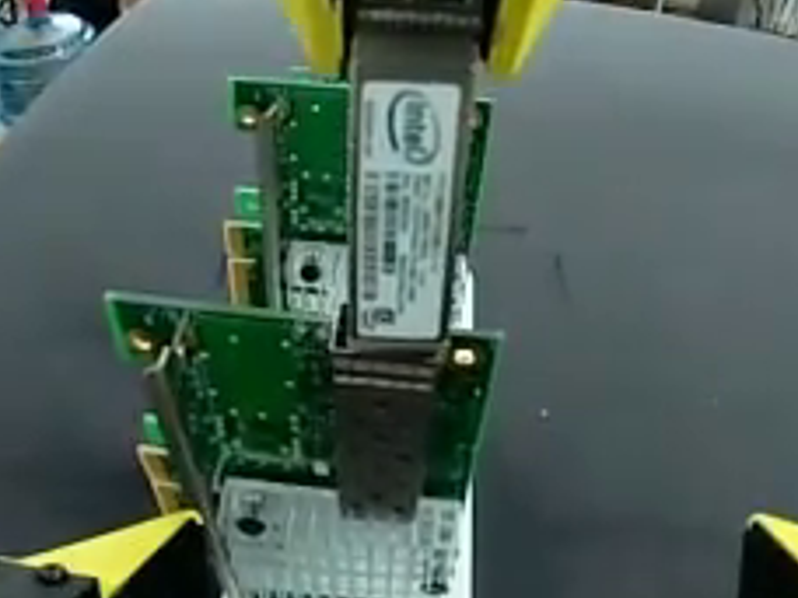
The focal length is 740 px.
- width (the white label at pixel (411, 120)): 1.2 cm
